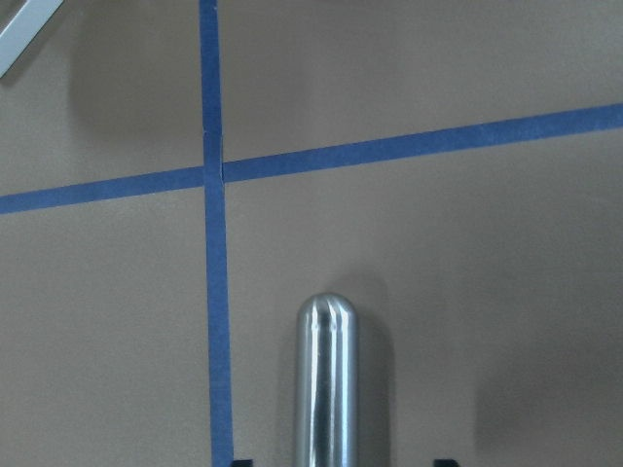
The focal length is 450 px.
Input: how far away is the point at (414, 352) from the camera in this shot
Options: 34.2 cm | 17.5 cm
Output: 17.5 cm
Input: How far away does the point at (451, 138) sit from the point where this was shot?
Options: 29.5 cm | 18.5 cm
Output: 18.5 cm
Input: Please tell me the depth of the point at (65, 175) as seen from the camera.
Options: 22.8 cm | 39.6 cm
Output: 22.8 cm
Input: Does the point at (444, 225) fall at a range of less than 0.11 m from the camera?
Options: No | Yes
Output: No
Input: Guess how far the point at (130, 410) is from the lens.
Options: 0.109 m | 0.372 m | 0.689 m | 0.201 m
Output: 0.201 m
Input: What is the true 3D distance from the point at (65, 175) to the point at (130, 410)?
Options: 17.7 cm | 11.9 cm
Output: 11.9 cm
